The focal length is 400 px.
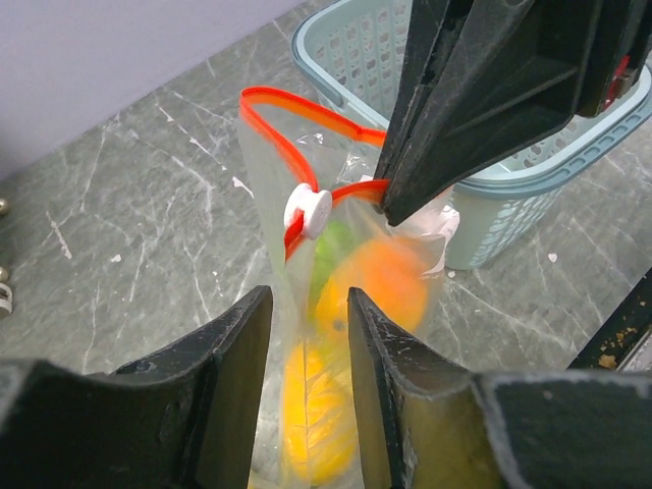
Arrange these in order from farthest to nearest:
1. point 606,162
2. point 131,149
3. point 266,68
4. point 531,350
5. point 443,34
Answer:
point 266,68 → point 131,149 → point 606,162 → point 531,350 → point 443,34

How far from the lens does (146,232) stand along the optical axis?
506 mm

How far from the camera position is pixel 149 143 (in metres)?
0.597

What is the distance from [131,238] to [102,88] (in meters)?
0.283

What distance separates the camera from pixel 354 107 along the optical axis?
331 millimetres

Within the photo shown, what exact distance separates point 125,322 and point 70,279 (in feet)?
0.354

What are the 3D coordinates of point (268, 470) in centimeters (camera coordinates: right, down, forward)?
(-4.9, 19.4, 34.4)

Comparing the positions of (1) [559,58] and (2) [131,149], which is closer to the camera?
(1) [559,58]

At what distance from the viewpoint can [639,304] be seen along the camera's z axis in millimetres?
390

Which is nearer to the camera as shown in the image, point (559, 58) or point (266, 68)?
point (559, 58)

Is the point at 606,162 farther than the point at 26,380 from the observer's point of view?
Yes

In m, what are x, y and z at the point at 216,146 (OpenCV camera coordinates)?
(-0.156, -0.145, 0.574)

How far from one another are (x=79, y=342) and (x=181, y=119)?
0.357 metres

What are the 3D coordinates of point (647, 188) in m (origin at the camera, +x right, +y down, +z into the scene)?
(0.361, -0.065, 0.441)

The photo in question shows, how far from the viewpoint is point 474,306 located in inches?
15.63

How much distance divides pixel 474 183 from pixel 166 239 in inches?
14.79

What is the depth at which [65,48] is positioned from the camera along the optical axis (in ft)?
1.814

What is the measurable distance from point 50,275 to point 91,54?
331 mm

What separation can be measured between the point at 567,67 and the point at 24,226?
640 mm

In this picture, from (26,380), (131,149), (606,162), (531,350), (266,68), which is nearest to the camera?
(26,380)

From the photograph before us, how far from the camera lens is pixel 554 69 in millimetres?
134

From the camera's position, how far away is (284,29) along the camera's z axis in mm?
715

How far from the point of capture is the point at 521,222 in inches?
14.05
